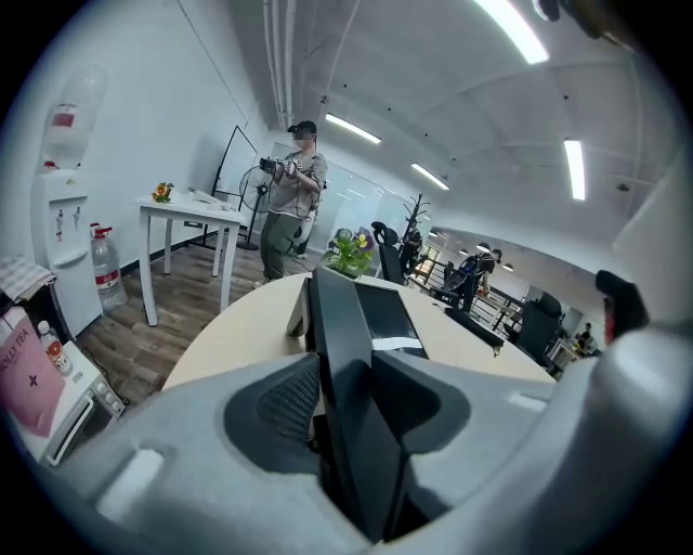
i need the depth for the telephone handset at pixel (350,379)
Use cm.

9.1

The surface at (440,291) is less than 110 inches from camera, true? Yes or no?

Yes

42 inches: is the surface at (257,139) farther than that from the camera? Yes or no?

Yes

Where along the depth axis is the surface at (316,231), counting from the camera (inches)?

173.3

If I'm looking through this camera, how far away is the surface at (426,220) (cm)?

519.2

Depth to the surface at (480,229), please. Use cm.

379.8

